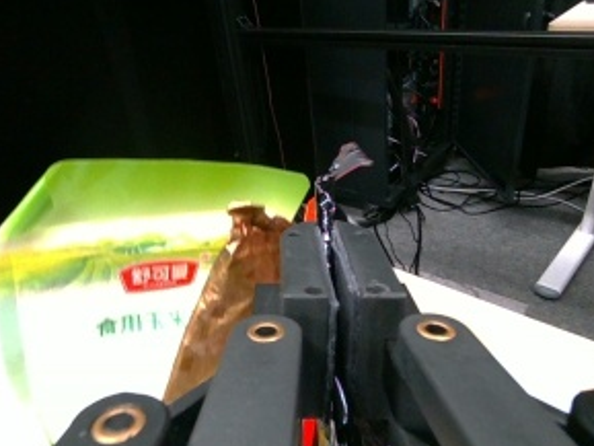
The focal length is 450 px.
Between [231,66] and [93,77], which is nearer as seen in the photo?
[93,77]

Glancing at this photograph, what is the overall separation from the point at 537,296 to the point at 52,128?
140.3 centimetres

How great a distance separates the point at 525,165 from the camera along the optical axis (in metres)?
1.793

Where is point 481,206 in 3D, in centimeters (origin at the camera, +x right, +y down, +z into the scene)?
(71.7, -6.3, 175.0)

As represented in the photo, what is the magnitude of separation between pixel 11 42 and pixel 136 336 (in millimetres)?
1053

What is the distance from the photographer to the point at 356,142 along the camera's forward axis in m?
1.576

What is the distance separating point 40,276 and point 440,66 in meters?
1.913

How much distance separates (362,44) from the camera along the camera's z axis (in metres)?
1.066

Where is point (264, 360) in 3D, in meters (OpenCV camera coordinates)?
(-0.005, 0.019, 0.062)

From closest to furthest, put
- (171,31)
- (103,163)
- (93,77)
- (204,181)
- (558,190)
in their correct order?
(103,163) → (204,181) → (93,77) → (171,31) → (558,190)

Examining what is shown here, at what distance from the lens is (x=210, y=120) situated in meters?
1.456

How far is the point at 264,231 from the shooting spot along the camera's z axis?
0.606 feet

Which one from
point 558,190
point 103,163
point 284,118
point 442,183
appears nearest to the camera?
point 103,163

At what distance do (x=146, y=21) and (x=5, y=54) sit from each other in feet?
1.217

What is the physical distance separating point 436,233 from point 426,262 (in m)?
0.176

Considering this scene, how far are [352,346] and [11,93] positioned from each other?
1207 millimetres

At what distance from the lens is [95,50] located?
1.135 m

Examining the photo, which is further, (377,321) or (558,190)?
(558,190)

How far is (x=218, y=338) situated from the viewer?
18.1cm

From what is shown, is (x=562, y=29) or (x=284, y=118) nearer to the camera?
(x=562, y=29)

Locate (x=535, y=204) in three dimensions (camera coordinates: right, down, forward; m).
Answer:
(0.907, -0.070, 1.717)

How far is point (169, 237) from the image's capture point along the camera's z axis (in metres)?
0.230

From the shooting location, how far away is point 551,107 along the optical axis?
5.739 ft
